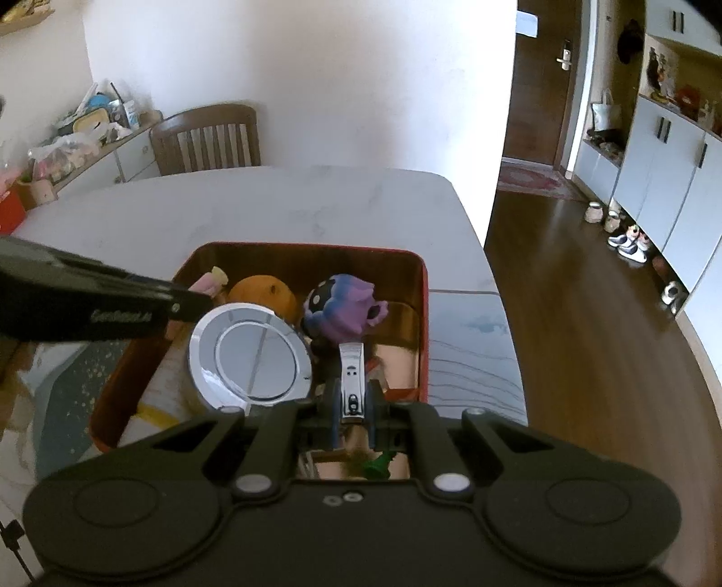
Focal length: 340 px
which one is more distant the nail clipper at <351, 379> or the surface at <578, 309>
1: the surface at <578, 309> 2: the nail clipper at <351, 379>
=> 1
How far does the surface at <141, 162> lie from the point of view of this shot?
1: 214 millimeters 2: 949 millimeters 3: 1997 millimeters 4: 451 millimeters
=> 2
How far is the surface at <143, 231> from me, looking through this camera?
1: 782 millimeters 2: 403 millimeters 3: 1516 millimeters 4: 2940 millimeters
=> 2
